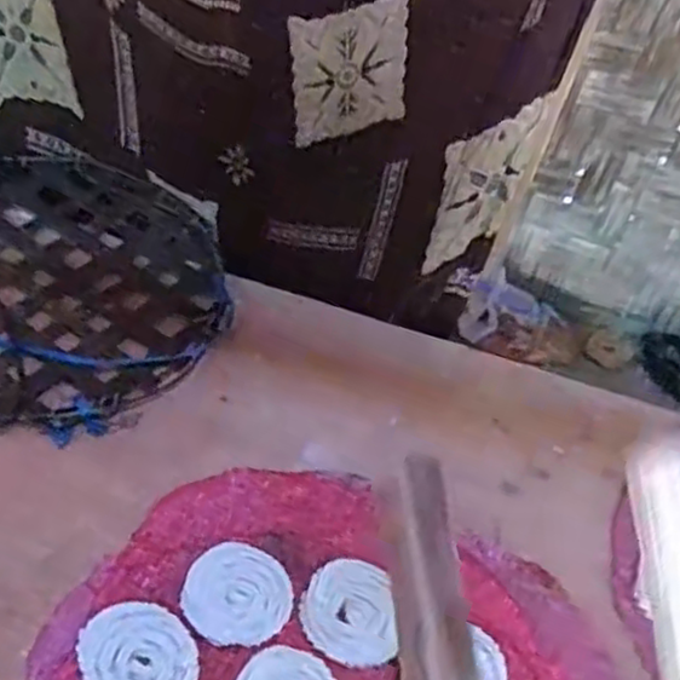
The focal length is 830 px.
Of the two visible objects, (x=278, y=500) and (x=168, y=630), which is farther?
(x=278, y=500)

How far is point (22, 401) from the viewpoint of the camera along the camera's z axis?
0.664 metres

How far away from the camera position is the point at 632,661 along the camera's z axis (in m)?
0.629

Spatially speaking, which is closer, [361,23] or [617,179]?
[361,23]

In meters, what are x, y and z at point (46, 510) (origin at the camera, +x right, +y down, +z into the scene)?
(-0.229, 0.132, 0.618)

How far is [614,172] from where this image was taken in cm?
88.7

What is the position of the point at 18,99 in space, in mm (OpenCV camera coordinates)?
(-332, -247, 848)

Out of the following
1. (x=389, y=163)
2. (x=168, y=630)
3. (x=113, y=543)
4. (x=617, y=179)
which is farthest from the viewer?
(x=617, y=179)

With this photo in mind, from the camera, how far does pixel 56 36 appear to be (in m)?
0.807

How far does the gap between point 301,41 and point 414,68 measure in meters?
0.097

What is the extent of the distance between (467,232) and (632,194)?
22.4cm

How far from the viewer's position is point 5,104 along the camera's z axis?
848 mm

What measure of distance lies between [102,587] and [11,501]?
10.8cm

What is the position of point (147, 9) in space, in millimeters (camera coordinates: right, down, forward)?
(-171, -289, 740)

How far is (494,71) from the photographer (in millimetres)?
683

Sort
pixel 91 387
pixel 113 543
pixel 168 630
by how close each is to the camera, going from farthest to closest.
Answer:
pixel 91 387, pixel 113 543, pixel 168 630

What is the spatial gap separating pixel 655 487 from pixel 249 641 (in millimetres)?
422

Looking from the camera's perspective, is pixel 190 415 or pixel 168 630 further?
pixel 190 415

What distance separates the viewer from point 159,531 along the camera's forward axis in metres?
0.602

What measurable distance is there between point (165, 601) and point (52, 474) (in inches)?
5.64

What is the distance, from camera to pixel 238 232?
2.859ft

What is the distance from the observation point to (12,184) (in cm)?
87.5

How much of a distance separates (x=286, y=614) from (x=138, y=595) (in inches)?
4.24
